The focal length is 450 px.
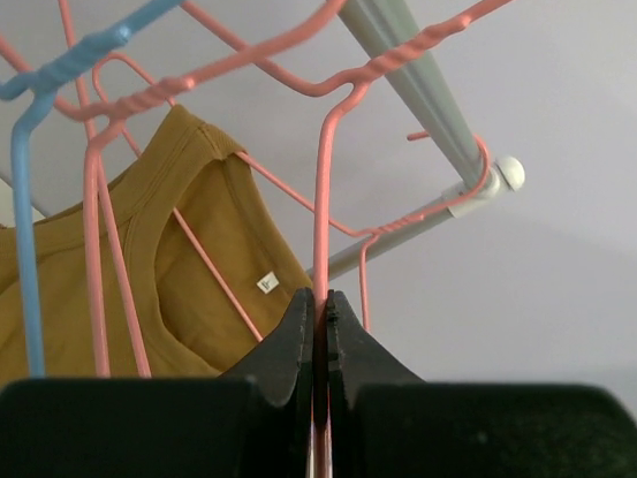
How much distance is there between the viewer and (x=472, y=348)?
2.210ft

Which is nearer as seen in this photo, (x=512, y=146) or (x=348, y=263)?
(x=348, y=263)

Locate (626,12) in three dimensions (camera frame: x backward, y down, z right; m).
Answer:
(-0.419, -0.216, 0.293)

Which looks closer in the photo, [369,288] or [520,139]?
[520,139]

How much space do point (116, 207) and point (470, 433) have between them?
344 mm

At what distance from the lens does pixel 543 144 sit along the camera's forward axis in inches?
19.52

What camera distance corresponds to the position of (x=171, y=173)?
0.321 metres

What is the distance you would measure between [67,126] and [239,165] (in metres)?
0.331

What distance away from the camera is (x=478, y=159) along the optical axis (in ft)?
0.925

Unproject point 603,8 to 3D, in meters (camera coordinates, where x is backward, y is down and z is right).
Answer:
(-0.419, -0.220, 0.271)

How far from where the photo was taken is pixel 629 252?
560 millimetres

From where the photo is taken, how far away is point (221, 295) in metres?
0.357

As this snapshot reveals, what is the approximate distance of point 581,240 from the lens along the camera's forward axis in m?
0.556

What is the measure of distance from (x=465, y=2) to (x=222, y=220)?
0.317 metres

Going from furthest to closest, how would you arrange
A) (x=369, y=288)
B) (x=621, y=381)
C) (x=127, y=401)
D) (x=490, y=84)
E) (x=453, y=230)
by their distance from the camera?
1. (x=621, y=381)
2. (x=369, y=288)
3. (x=453, y=230)
4. (x=490, y=84)
5. (x=127, y=401)

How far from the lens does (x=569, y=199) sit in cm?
52.9

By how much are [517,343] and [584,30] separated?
43.1 cm
